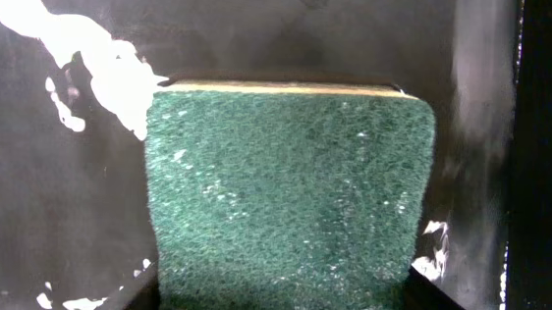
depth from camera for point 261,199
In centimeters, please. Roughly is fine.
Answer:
Estimated at 7 centimeters.
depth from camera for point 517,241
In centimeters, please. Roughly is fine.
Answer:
Estimated at 10 centimeters.
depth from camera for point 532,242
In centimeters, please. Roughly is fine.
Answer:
Estimated at 9 centimeters.
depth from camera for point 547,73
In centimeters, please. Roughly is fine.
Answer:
Estimated at 8 centimeters.
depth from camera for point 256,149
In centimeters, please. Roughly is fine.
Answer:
Estimated at 7 centimeters.
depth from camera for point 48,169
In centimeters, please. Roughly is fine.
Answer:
Estimated at 9 centimeters.
